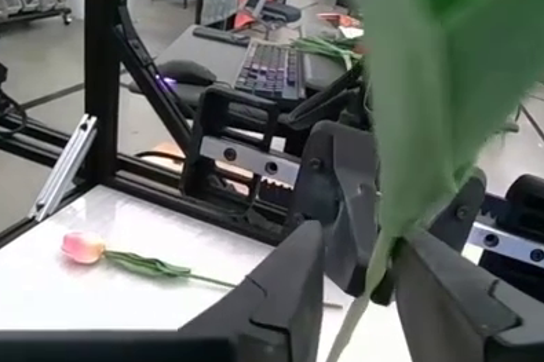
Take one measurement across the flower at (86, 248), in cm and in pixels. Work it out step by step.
Physical span ≈ 4.6 cm
Endpoints: (61, 248), (103, 248)
Span in pixels = 103 − 61 = 42 px
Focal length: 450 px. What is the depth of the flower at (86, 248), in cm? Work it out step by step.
Depth = focal length × physical span ÷ span in pixels = 450 × 4.6 ÷ 42 = 49.3 cm
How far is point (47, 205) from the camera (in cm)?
56.8
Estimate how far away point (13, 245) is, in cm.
51.3
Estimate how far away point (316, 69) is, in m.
0.961
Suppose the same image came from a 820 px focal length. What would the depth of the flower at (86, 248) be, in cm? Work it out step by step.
Depth = focal length × physical span ÷ span in pixels = 820 × 4.6 ÷ 42 = 89.8 cm
